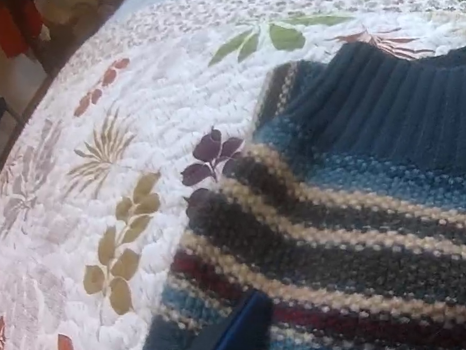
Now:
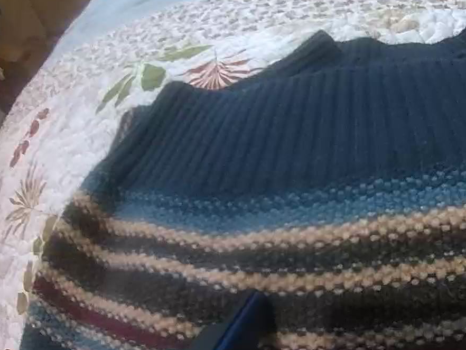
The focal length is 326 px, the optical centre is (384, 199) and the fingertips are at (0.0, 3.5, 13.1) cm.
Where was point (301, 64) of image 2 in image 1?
out of view
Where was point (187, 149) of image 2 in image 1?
[392, 116]
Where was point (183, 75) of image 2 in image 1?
[331, 41]
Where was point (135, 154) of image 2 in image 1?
[325, 112]
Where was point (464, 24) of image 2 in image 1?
out of view
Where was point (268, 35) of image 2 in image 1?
[420, 20]
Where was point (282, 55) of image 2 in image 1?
[450, 42]
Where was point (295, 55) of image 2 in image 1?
out of view
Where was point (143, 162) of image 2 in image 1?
[339, 122]
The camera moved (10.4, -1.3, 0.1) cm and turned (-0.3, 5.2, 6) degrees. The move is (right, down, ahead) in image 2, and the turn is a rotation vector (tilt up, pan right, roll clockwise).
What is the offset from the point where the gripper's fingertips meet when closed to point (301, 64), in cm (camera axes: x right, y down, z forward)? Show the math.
In image 1: out of view, so can't triangulate
Depth ≈ 21.3 cm
Right of the camera ≈ -6.0 cm
Down from the camera ≈ -9.6 cm
Offset = (right, down, depth) - fingertips = (-6.0, -9.6, 21.3) - (0.0, 3.5, 13.1) = (-6.0, -13.1, 8.2) cm
Would the fingertips close on that exact spot? no
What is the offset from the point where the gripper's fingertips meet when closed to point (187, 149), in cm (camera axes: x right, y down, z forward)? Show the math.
In image 1: (392, 116)
Lens distortion: too large to triangulate
Depth ≈ 15.6 cm
Right of the camera ≈ -11.0 cm
Down from the camera ≈ -2.8 cm
Offset = (right, down, depth) - fingertips = (-11.0, -2.8, 15.6) - (0.0, 3.5, 13.1) = (-11.0, -6.3, 2.5) cm
Would the fingertips close on that exact spot? no
